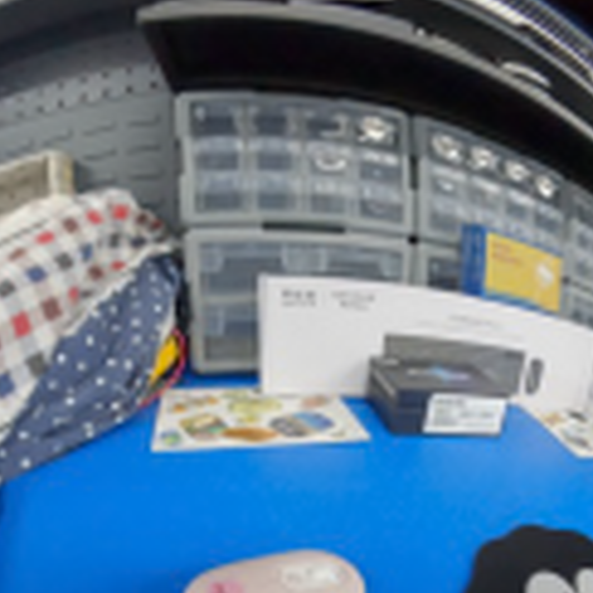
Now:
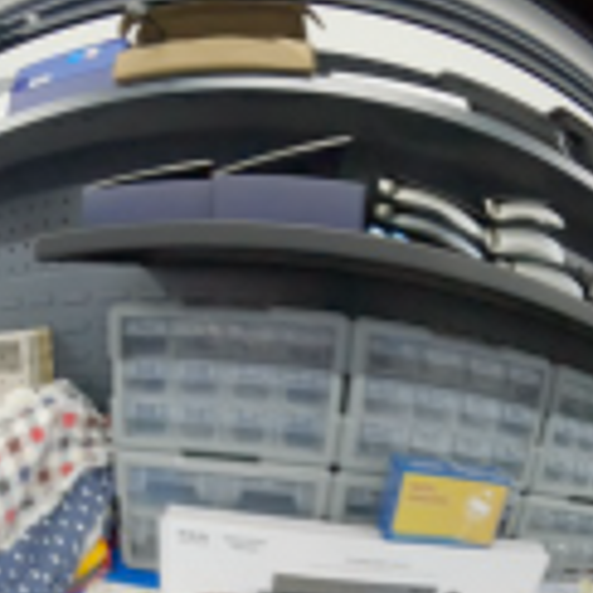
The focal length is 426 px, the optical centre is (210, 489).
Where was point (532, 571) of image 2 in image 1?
[590, 347]
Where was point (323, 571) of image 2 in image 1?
[430, 330]
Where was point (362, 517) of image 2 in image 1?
[444, 288]
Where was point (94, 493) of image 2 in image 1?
[163, 280]
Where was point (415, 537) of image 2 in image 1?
[502, 296]
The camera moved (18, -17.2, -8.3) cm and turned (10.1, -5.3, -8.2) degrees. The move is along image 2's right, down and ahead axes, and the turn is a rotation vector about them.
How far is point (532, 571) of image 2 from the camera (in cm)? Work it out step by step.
Same point in image 1: (590, 347)
Lens distortion: too large to triangulate
Depth ≈ 45.6 cm
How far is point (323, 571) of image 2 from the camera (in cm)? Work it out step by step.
Same point in image 1: (430, 330)
Lens distortion: too large to triangulate
Depth ≈ 50.9 cm
